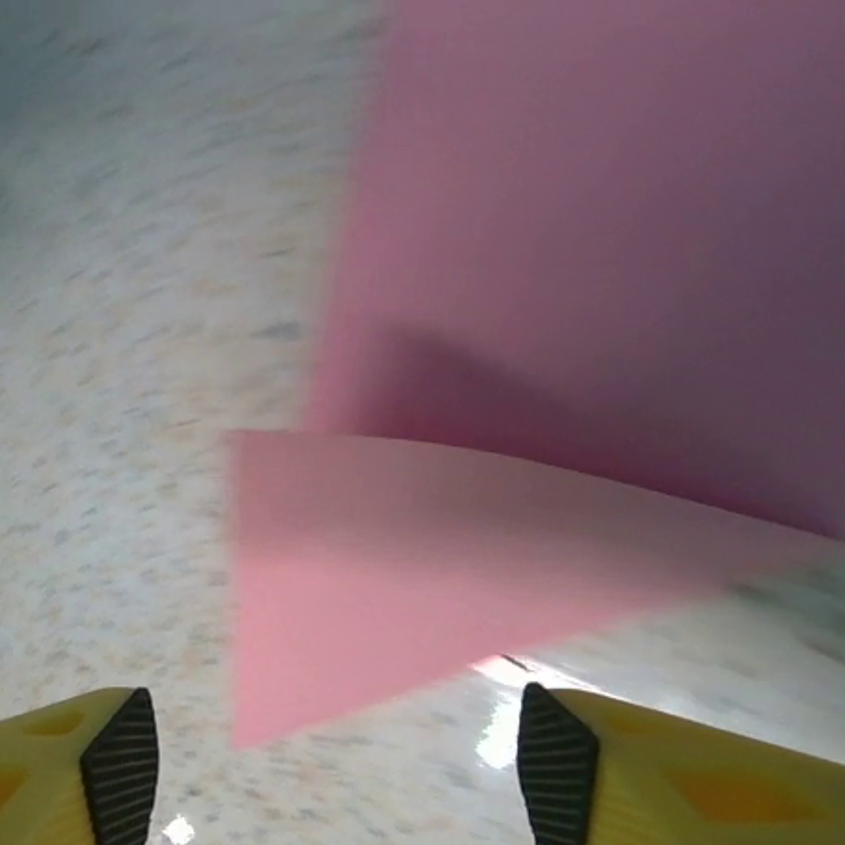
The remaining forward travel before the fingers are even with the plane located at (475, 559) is 0.045 meters.
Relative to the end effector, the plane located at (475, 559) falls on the right.
